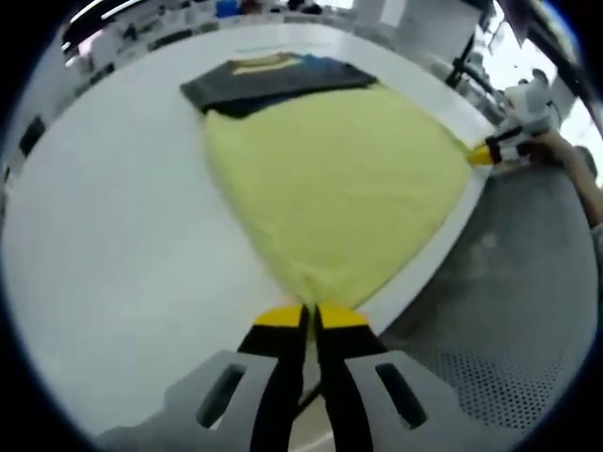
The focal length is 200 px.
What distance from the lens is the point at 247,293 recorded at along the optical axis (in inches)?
4.80

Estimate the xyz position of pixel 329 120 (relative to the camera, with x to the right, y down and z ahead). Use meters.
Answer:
(0.025, -0.120, 0.215)

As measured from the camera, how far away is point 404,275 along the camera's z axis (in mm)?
143

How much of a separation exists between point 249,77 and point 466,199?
1.202 feet

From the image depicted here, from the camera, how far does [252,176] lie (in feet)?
0.527

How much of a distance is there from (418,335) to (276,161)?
8.04 inches

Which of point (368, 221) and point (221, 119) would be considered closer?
point (368, 221)

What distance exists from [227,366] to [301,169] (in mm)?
154

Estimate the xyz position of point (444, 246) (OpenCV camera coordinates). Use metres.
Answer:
(0.133, 0.024, 0.162)

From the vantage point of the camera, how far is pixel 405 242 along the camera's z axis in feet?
0.508

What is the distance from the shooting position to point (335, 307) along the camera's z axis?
10.5cm

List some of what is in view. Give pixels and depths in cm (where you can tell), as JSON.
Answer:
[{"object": "white table", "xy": [113, 235]}, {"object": "grey perforated floor mat", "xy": [499, 311]}, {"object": "pale yellow garment", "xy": [330, 179], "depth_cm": 17.1}]

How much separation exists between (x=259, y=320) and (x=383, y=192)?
0.148 metres

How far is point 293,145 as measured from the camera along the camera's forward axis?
185 millimetres

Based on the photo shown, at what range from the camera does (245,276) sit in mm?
127

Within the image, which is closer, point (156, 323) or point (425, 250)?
point (156, 323)

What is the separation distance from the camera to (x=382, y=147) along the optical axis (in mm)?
207

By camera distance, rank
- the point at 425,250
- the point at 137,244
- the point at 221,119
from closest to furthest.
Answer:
the point at 137,244
the point at 425,250
the point at 221,119
